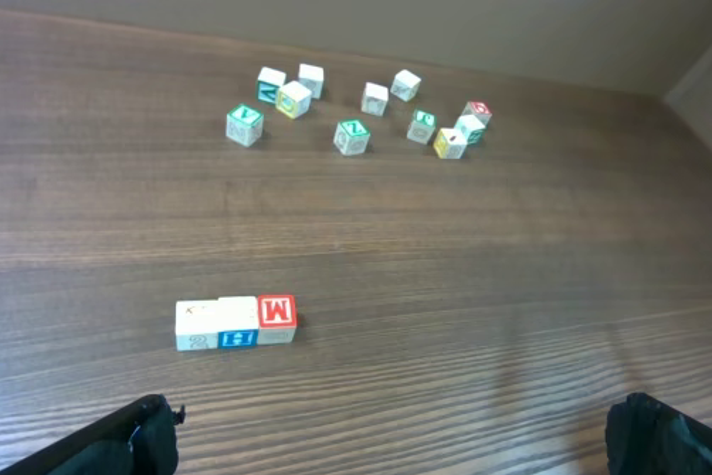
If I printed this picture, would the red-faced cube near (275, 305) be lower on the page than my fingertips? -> No.
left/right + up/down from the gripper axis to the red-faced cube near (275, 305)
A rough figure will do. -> Move the gripper 10 cm to the left and 13 cm down.
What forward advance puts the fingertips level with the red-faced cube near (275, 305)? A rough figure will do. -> About 25 cm along the axis.
